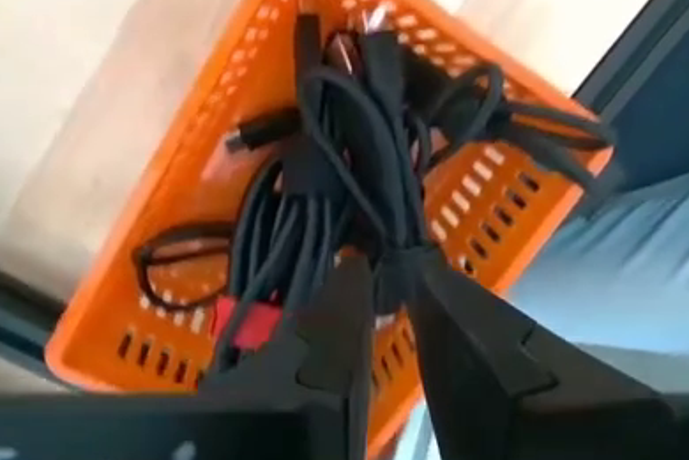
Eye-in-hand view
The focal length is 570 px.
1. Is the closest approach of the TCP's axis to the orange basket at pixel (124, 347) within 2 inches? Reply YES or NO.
NO
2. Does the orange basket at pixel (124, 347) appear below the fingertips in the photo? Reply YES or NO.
YES
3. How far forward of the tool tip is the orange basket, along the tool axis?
2.7 inches
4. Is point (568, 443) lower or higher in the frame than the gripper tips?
lower
